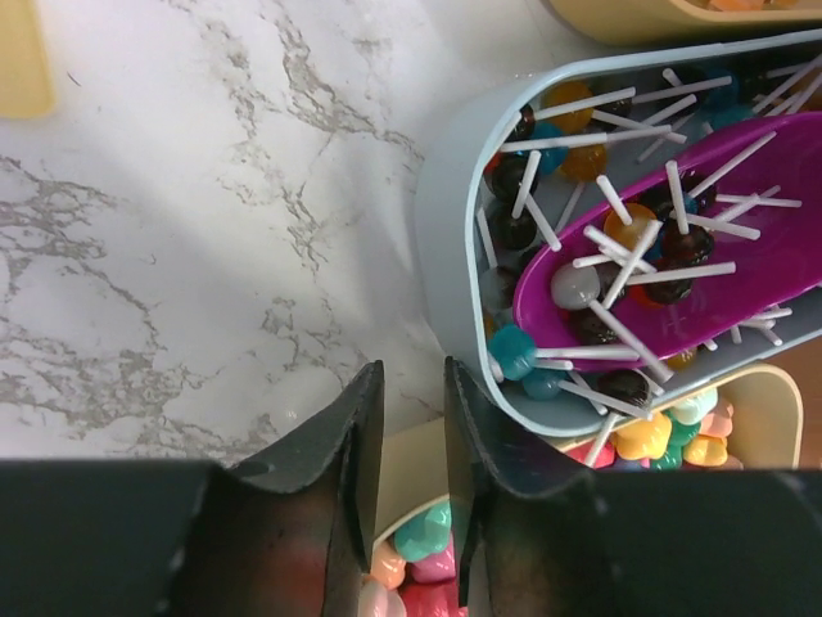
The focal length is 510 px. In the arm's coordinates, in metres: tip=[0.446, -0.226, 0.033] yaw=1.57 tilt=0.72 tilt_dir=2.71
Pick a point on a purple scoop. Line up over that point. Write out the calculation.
Purple scoop: pixel (777, 264)
Where the gripper would land: (392, 353)
Error right in the picture ≈ 0.117 m
Error up in the picture ≈ 0.030 m
Picture right, in the arm's axes = (cos(yaw), sin(yaw)) = (cos(1.57), sin(1.57)) = (0.001, 1.000)
Picture up, in the arm's axes = (-sin(yaw), cos(yaw)) = (-1.000, 0.001)
Move = error right * picture right + error up * picture up = 0.117 * (0.001, 1.000) + 0.030 * (-1.000, 0.001) = (-0.030, 0.117) m
Goal = tip + move = (0.446, -0.226) + (-0.030, 0.117) = (0.416, -0.109) m
Distance to move = sqrt((-0.030)^2 + 0.117^2) = 0.121 m
Lined up to begin with (within 0.02 m)? 0.121 >= 0.02, so no
